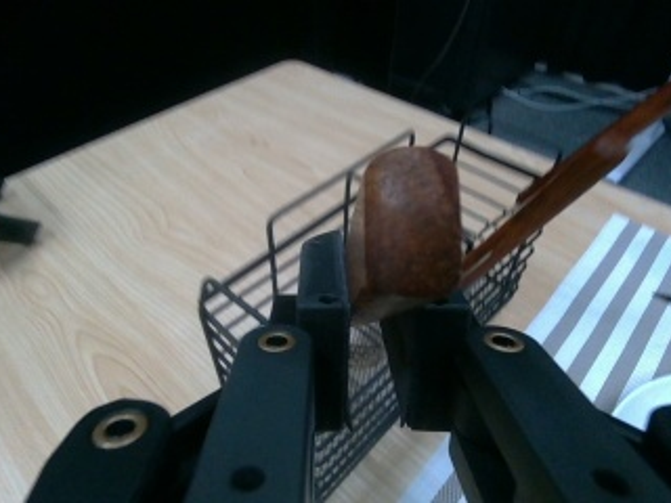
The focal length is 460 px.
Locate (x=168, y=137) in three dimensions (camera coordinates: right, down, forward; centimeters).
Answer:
(-20.3, -13.9, 54.7)

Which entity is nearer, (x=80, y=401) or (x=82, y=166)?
(x=80, y=401)

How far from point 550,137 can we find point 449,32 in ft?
1.764

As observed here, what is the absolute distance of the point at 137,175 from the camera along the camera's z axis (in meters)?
0.489

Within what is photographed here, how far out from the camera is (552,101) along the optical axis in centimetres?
188.6

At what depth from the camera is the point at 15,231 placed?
1.260 ft

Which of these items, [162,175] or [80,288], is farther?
[162,175]

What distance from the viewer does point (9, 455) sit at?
0.274 m

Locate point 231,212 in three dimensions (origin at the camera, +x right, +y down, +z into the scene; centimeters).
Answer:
(-10.2, -3.8, 44.4)

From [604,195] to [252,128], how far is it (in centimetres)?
39.8

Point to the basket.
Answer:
(240, 300)

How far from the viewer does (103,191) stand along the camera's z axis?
0.468 m

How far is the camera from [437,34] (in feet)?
5.031

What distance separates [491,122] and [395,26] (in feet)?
1.671

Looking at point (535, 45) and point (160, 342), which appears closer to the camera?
point (160, 342)

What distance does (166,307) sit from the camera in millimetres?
359

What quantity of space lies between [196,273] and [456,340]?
1.115 feet

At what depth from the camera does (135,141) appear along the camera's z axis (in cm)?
53.9
